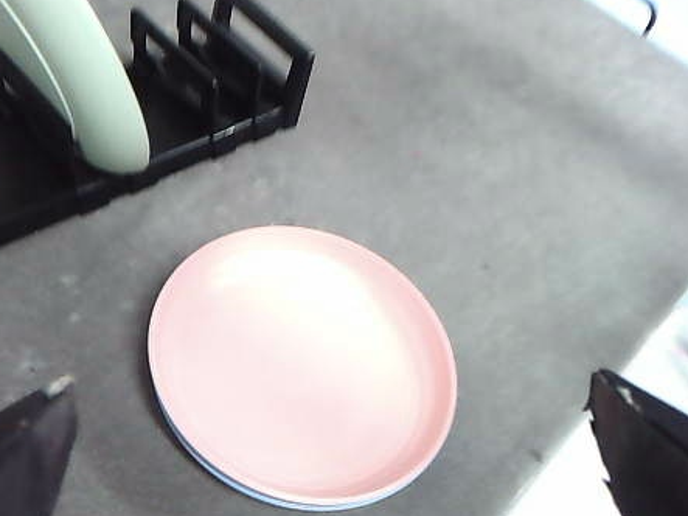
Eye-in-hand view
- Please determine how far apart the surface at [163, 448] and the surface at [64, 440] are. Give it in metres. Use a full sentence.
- From the surface at [163, 448] to the surface at [64, 440] it is 0.319 meters.
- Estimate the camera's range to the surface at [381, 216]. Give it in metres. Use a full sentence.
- The camera sees the surface at [381, 216] at a depth of 0.592 meters.
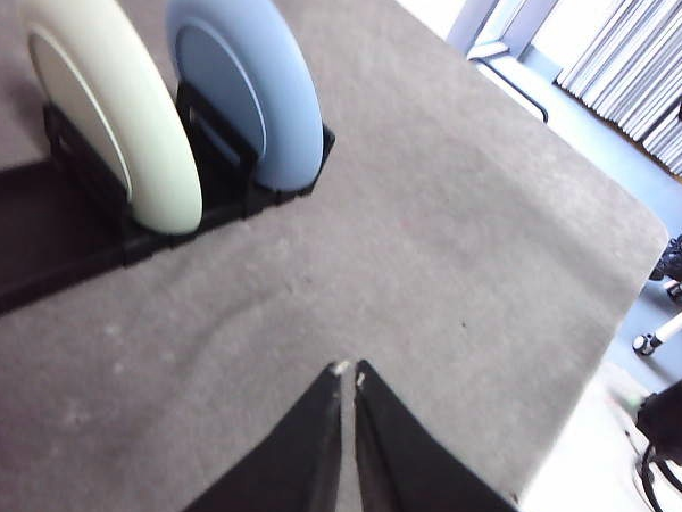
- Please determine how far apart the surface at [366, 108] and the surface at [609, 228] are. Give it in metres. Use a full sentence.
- From the surface at [366, 108] to the surface at [609, 228] it is 0.399 meters.
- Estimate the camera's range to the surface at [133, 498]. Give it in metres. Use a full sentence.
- The camera sees the surface at [133, 498] at a depth of 0.319 meters.
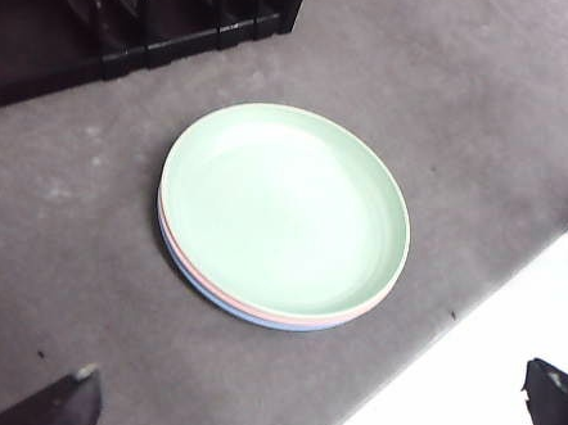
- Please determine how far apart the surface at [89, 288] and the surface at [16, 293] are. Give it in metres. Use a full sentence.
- From the surface at [89, 288] to the surface at [16, 293] it is 0.045 meters.
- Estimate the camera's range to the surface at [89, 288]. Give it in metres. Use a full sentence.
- The camera sees the surface at [89, 288] at a depth of 0.416 meters.
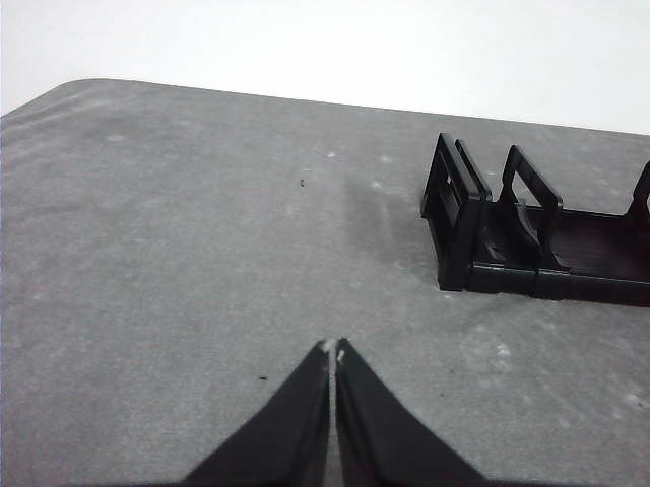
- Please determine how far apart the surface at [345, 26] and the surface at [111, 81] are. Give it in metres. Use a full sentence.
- From the surface at [345, 26] to the surface at [111, 81] it is 0.353 meters.
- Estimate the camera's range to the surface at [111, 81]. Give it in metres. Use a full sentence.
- The camera sees the surface at [111, 81] at a depth of 0.684 meters.
